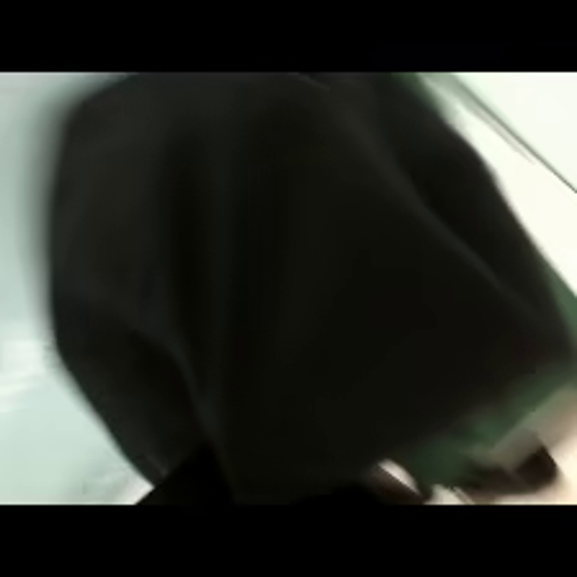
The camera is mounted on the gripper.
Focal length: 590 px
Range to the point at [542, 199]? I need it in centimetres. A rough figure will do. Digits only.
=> 41
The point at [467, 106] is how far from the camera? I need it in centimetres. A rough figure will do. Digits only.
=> 39
